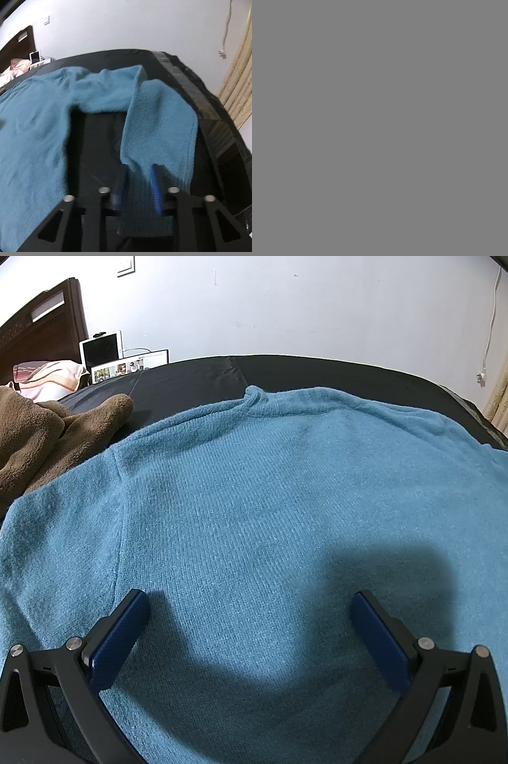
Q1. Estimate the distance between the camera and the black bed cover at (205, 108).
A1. 210 mm

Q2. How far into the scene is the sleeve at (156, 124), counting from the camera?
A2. 155 mm

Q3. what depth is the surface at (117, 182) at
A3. 85 mm

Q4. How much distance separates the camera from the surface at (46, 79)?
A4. 285 mm

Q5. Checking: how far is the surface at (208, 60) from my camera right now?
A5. 692 mm

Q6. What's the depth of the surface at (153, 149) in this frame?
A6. 134 mm

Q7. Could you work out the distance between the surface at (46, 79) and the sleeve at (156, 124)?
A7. 344 mm

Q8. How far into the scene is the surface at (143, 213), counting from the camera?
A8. 89 mm

